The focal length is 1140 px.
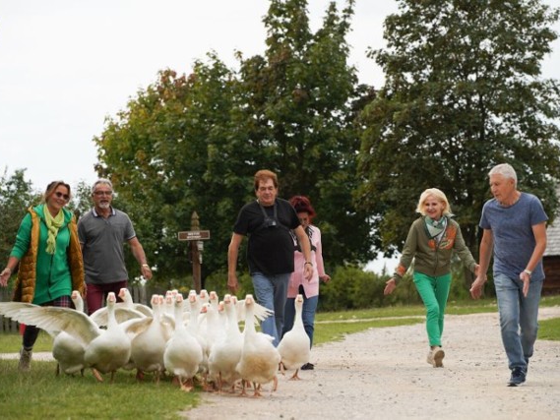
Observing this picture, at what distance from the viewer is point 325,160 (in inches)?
1950

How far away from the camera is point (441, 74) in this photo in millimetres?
44402

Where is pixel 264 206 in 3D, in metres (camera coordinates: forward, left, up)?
(13.43, 0.18, 0.05)

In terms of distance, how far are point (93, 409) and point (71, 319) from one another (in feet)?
8.51

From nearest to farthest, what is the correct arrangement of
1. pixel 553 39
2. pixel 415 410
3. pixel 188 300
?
pixel 415 410 < pixel 188 300 < pixel 553 39

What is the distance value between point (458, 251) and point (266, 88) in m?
36.9

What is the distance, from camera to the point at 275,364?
34.5 feet

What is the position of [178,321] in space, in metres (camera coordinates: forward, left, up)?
(11.16, 0.99, -1.09)

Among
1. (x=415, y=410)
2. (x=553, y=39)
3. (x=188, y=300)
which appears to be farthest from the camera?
(x=553, y=39)

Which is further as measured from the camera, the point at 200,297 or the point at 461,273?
the point at 461,273

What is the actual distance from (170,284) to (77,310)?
48483 mm

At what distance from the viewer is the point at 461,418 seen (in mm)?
8833

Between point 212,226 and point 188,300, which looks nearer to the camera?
point 188,300

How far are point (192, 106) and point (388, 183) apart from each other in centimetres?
1048

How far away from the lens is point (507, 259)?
1154 centimetres

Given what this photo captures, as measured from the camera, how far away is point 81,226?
44.0 ft

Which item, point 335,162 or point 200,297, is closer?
point 200,297

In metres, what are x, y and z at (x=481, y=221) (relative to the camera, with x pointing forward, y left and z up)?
(11.91, -2.10, -0.12)

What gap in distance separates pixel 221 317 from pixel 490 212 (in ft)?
9.65

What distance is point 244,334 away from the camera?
1066 cm

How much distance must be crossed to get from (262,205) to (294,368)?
6.65 feet

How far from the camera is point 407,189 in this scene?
1780 inches

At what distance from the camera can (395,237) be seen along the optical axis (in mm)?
45137
